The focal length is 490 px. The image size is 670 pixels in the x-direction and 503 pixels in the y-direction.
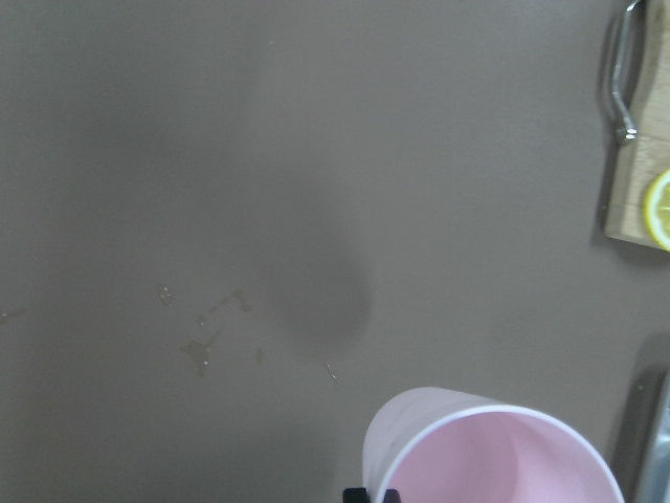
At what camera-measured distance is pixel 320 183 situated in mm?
297

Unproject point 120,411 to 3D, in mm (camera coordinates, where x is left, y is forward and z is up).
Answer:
(124, 282, -91)

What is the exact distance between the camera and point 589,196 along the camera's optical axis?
12.51 inches

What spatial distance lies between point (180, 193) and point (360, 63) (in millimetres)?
136

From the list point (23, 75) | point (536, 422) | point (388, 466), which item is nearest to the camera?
point (388, 466)

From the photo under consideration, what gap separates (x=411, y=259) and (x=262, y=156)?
111 mm

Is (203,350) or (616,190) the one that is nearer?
(203,350)

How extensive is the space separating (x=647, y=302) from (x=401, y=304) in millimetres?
167

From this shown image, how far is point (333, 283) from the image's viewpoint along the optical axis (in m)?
0.30

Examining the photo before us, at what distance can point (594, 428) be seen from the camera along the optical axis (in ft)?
1.04

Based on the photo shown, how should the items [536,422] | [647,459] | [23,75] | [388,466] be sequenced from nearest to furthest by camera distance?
1. [388,466]
2. [536,422]
3. [23,75]
4. [647,459]

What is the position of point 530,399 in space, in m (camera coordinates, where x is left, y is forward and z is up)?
(-0.125, 0.312, -0.093)

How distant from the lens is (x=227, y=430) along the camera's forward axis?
0.29 metres

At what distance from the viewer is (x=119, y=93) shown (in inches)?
11.20

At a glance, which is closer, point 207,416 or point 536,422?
point 536,422

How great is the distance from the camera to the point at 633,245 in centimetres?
32.1

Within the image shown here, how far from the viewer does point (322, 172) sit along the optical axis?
0.977ft

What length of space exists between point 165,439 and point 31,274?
12.2 centimetres

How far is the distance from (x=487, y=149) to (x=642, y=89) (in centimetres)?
10.7

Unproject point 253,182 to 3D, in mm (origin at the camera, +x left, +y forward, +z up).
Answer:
(49, 293, 43)

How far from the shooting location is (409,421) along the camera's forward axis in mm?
195

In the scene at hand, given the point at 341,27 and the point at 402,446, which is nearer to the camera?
the point at 402,446

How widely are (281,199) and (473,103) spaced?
0.449ft
